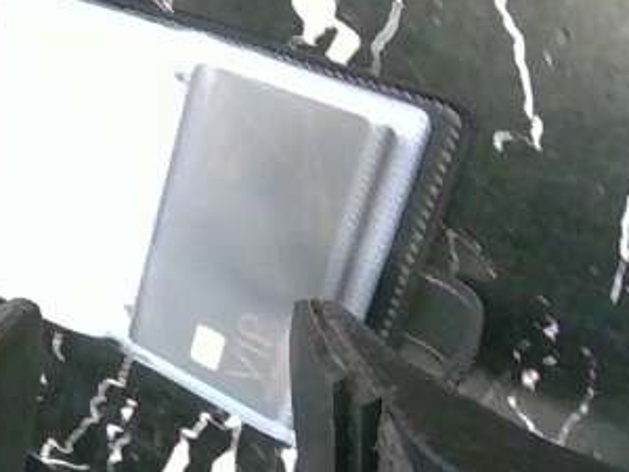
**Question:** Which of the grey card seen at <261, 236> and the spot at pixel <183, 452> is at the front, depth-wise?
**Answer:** the grey card seen at <261, 236>

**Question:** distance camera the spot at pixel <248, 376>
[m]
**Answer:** 0.225 meters

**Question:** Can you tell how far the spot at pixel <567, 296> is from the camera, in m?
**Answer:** 0.201 meters

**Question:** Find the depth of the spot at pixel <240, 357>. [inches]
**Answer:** 8.9 inches

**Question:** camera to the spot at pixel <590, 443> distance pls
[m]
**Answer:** 0.205 meters

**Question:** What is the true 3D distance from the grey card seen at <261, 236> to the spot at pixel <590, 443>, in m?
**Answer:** 0.093 meters

